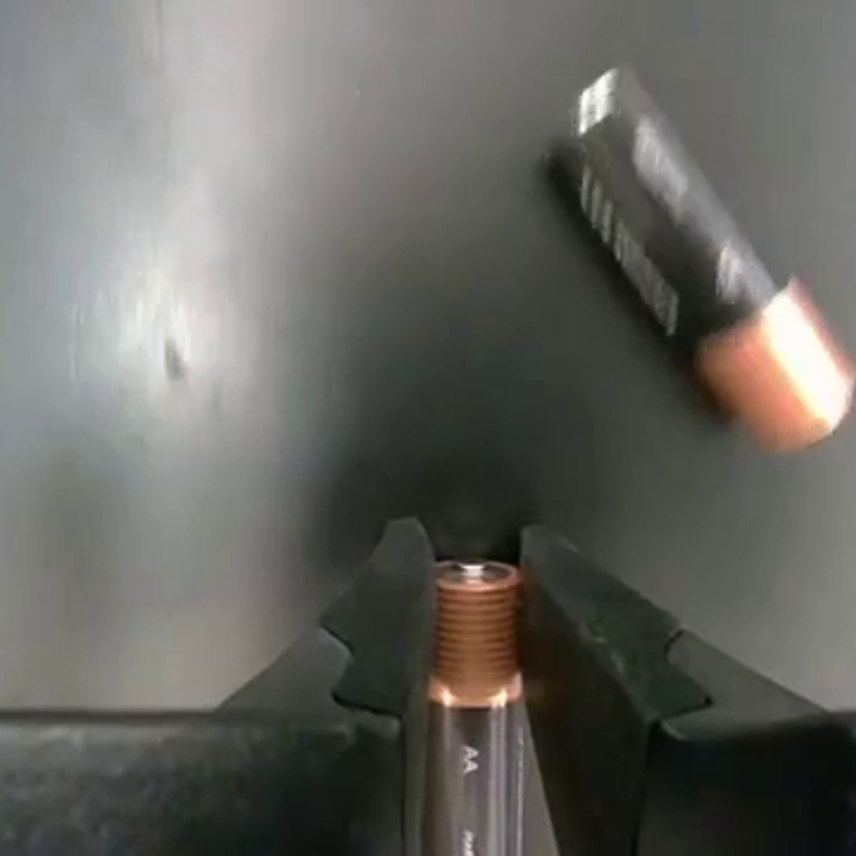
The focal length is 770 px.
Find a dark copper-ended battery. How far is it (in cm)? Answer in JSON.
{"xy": [769, 357], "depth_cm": 10.2}
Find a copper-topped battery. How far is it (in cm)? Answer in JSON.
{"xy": [474, 681], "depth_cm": 9.8}
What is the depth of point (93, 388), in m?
0.113
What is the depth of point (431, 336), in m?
0.112
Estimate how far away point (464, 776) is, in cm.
10.2
